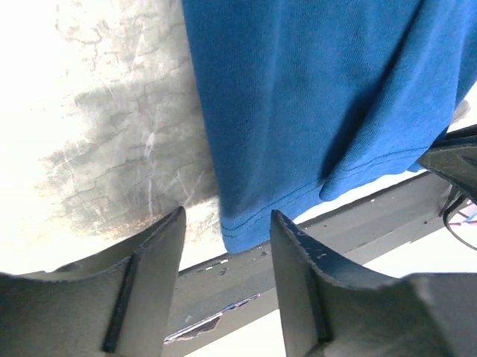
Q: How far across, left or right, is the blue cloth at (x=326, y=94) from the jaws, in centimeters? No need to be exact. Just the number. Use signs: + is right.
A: +5
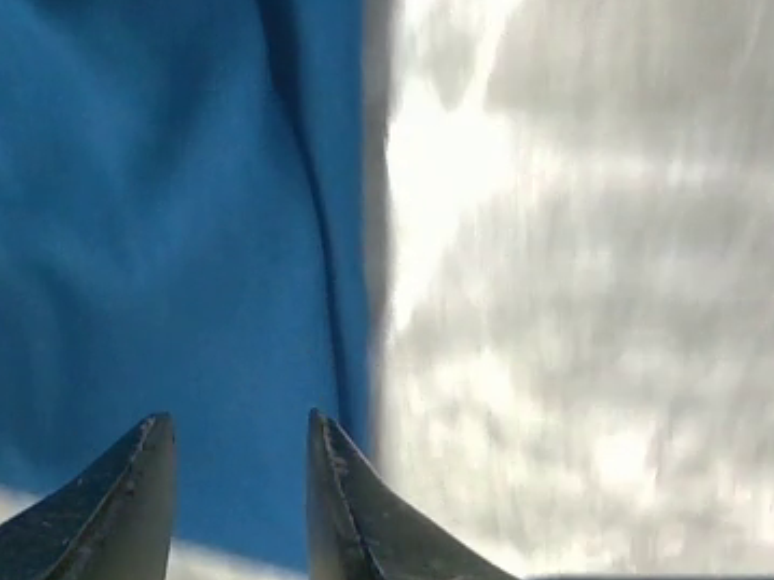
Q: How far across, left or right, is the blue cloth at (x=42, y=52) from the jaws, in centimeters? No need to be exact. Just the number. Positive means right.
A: -5
